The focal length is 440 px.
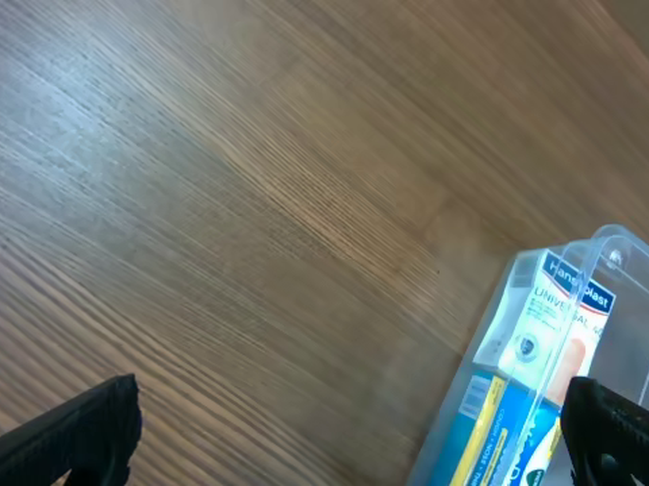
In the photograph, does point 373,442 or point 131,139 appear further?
point 373,442

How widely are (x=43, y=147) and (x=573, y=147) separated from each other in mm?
440

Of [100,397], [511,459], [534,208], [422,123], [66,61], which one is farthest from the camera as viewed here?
[534,208]

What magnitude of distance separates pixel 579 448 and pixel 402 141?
0.302 metres

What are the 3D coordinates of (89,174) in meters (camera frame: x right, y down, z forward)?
(-0.151, -0.044, 0.292)

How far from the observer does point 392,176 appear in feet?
1.160

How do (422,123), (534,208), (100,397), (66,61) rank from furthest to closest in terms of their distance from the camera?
(534,208) → (422,123) → (66,61) → (100,397)

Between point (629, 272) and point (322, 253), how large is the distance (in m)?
0.225

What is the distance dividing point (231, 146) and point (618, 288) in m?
0.388

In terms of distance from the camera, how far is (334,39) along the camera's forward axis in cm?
35.0

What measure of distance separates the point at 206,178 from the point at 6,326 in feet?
0.488

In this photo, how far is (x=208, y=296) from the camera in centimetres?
30.6

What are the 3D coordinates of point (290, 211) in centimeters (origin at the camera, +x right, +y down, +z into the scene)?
(-2.5, -2.3, 32.7)

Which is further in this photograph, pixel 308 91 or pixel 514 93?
pixel 514 93

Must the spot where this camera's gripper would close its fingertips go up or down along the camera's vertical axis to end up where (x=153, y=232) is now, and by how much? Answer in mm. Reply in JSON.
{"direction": "up", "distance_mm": 41}

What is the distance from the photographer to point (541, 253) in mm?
339

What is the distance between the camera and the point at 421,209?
0.358 meters

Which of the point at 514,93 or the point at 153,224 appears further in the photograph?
the point at 514,93

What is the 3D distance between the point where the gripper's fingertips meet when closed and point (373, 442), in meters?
0.265

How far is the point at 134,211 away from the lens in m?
0.298

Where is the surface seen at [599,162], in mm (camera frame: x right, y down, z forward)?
(276, -81, 420)

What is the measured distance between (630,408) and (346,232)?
0.890ft

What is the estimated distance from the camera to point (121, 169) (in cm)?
29.8

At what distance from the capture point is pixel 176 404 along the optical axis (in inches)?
11.60

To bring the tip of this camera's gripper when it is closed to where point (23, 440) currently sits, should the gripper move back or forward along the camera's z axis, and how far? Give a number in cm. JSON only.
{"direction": "back", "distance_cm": 2.7}

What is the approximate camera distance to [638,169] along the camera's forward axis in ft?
1.430

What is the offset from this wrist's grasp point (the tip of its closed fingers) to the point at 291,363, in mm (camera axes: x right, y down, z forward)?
(-29, 53, 223)
